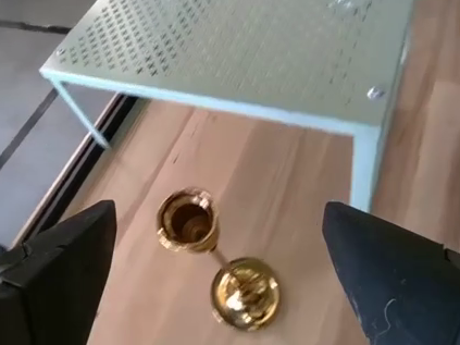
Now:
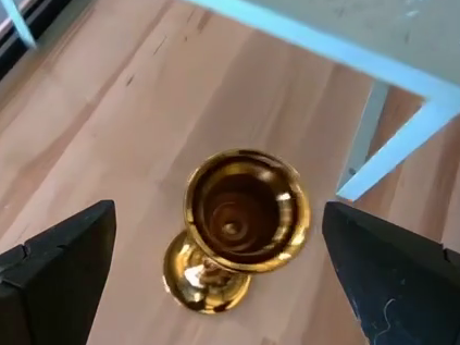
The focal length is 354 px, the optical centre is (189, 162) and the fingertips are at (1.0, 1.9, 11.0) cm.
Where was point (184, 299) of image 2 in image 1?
[229, 322]
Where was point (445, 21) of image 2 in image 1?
[355, 81]
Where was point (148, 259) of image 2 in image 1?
[199, 300]
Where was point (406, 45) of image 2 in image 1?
[324, 103]
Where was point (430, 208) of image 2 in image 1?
[444, 225]
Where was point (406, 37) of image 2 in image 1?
[322, 97]
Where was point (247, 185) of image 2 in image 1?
[197, 210]
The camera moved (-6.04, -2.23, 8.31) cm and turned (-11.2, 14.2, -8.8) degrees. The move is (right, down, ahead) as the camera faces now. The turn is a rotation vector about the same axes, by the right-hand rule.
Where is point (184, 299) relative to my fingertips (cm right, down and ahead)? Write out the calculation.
In image 1: (229, 322)
Lens distortion: small
Corrected for the turn = (229, 322) rotated by (11.2, -14.2, 8.8) degrees = (123, 243)
Disparity in x = 123 - 184 = -61 px
Pixels from centre = 123 - 189 = -66 px
Depth = (focal length * move right - pixels from centre * move ahead) / disparity = (354 * (-6.04) - (-66) * 8.31) / (-61) = (-2138.16 - (-548.46)) / (-61) = -1589.7 / (-61) = 26.1 cm
Right of the camera = (x - centre x) * depth / focal length = (184 - 189) * 26.1 / 354 = -0.4 cm
Down from the camera = (y - centre y) * depth / focal length = (299 - 162) * 26.1 / 354 = 10.1 cm
Offset = (right, down, depth) - fingertips = (-0.4, 10.1, 26.1) - (1.0, 1.9, 11.0) = (-1.4, 8.2, 15.1) cm
Between the fingers? no
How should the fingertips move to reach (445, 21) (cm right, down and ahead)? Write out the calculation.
In image 1: (355, 81)
Lens distortion: small
Corrected for the turn = (355, 81) rotated by (11.2, -14.2, 8.8) degrees = (279, 34)
Disparity in x = 279 - 445 = -166 px
Pixels from centre = 279 - 189 = 90 px
Depth = (focal length * move right - pixels from centre * move ahead) / disparity = (354 * (-6.04) - 90 * 8.31) / (-166) = (-2138.16 - 747.9) / (-166) = -2886.06 / (-166) = 17.4 cm
Right of the camera ≈ 12.8 cm
Down from the camera ≈ -7.1 cm
Offset = (right, down, depth) - fingertips = (12.8, -7.1, 17.4) - (1.0, 1.9, 11.0) = (11.8, -9.0, 6.4) cm
Between the fingers? no
